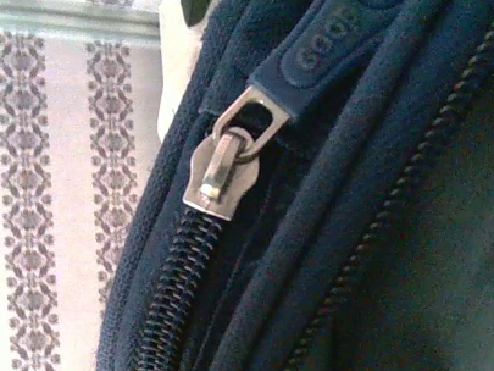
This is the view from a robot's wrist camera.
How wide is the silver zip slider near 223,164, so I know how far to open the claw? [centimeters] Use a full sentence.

Side to side, the width of the silver zip slider near 223,164 is about 1 centimeter.

